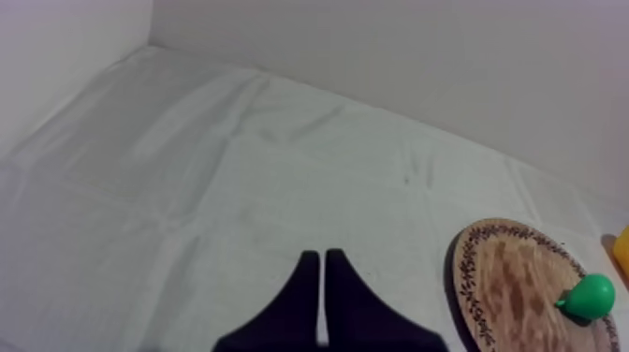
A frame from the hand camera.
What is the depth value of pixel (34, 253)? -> 0.269 m
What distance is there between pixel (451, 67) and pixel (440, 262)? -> 0.383 m
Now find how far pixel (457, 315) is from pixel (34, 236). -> 0.434 m
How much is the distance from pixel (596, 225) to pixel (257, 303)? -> 0.682 m
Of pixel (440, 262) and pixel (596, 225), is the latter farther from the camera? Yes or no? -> yes
